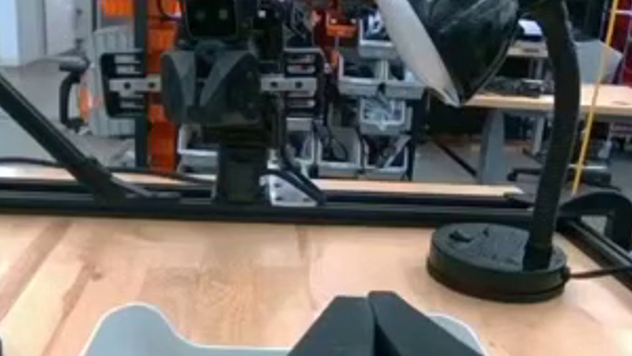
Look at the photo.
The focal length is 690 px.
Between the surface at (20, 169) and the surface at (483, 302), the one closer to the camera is the surface at (483, 302).
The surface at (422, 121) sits 2.490m from the camera.
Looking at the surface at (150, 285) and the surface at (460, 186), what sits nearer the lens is the surface at (150, 285).
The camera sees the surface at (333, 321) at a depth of 0.091m.
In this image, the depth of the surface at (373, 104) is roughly 2.331m.
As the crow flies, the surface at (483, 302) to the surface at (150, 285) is 0.281m.
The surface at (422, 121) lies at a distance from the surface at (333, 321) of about 2.439m.
